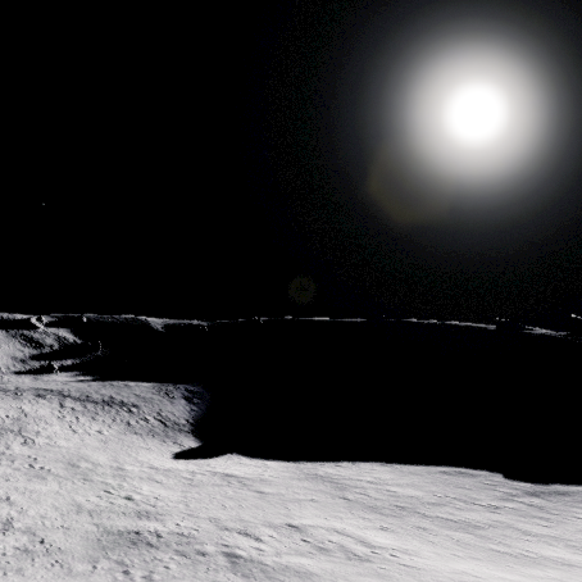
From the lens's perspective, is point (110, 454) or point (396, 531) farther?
point (110, 454)

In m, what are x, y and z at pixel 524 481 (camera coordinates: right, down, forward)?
(22.69, 19.08, 40.33)

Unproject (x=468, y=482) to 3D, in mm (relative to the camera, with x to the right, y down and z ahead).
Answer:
(16728, 18651, 38728)

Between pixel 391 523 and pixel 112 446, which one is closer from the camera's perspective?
pixel 391 523

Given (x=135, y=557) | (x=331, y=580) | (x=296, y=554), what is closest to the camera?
(x=331, y=580)

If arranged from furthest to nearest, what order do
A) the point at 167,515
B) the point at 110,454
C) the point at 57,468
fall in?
the point at 110,454 > the point at 57,468 > the point at 167,515

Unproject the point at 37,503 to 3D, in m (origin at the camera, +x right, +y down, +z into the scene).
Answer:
(-15.89, 13.44, 22.93)

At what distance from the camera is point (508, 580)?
1775 cm

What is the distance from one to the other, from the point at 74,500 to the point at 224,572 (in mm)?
13911

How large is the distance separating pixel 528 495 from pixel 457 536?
16.0 meters

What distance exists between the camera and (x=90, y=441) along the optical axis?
142 feet

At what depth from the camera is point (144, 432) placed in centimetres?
5203

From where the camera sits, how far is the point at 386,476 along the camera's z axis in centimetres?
3998

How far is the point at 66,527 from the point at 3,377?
222 ft

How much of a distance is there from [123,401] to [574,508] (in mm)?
58036

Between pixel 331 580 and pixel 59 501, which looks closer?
pixel 331 580

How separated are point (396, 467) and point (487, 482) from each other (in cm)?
875

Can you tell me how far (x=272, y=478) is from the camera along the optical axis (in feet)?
121

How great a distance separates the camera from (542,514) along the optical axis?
1216 inches

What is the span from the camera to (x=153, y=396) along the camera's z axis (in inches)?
2684

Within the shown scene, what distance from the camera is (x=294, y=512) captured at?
26.0 metres

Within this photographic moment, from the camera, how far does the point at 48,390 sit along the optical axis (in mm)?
62913

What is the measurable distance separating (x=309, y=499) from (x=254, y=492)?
14.2 feet
